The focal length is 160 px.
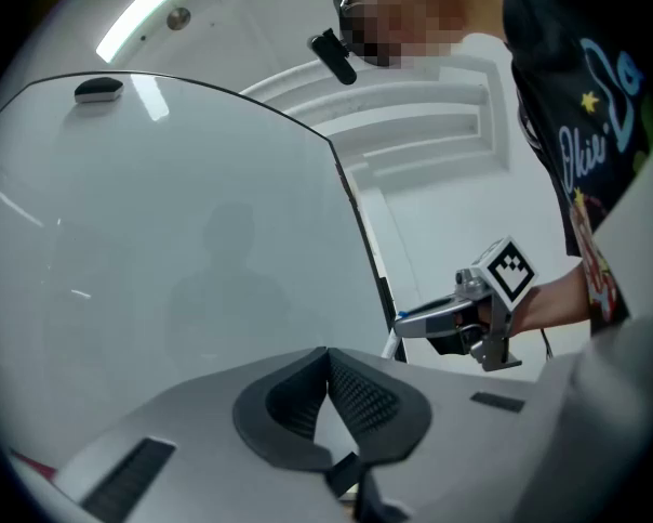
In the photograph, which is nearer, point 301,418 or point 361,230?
point 301,418

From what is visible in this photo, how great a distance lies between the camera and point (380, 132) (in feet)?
2.82

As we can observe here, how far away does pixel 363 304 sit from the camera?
0.34 m

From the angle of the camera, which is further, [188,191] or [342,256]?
[342,256]

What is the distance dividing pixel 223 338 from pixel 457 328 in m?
0.27

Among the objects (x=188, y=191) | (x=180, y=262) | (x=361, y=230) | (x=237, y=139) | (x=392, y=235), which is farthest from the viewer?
(x=392, y=235)

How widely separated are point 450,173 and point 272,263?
43.02 inches

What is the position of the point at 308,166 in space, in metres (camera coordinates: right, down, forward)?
(-0.048, -0.258, 0.405)

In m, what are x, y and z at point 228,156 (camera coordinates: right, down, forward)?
(-0.180, -0.196, 0.246)

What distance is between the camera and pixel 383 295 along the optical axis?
0.39m

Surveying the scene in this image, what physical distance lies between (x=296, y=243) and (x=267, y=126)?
1.208ft

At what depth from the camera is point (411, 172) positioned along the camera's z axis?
32.39 inches

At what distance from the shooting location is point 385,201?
816 millimetres

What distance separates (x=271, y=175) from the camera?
11.84 inches

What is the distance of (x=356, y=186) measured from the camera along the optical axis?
2.774ft

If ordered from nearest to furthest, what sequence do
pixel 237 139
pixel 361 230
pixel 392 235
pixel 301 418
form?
pixel 301 418 < pixel 237 139 < pixel 361 230 < pixel 392 235

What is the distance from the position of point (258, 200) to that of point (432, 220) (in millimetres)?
808

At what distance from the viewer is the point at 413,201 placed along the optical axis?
2.548 ft

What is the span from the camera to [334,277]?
1.011 ft

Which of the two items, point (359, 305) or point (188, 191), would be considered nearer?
point (188, 191)

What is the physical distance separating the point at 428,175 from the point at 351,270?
2.819 feet

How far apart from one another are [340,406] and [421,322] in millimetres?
148

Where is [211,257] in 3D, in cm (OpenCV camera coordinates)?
(-14.4, -0.6, 17.8)
